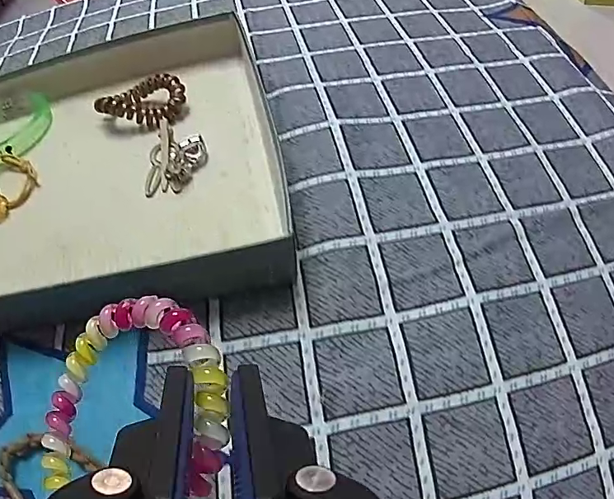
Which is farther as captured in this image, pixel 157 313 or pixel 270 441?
pixel 157 313

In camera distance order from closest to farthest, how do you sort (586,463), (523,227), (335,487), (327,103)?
(335,487) < (586,463) < (523,227) < (327,103)

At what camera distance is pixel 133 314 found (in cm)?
13.8

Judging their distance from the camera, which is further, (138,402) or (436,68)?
(436,68)

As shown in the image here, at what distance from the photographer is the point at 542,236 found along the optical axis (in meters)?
0.243

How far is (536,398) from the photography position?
196 millimetres

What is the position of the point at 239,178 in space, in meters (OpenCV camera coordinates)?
(-0.037, -0.039, 0.278)

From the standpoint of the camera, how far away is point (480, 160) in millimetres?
277

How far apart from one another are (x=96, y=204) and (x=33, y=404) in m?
0.120

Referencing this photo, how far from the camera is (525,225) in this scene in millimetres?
248

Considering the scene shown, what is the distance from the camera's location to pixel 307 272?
240 millimetres

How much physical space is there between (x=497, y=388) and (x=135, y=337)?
0.163 meters

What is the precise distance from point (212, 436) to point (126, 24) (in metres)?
0.409

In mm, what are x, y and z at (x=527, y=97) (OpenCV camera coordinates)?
(152, -100, 309)

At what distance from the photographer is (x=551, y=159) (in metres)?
0.274

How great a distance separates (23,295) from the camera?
20.0 centimetres

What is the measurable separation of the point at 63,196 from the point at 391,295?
0.196 m

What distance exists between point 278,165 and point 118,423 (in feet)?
0.466

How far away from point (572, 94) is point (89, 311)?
33.0 cm

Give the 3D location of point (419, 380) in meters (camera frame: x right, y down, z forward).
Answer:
(0.048, 0.054, 0.204)

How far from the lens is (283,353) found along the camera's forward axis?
21.5 cm

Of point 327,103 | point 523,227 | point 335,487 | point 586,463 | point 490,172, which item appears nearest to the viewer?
point 335,487
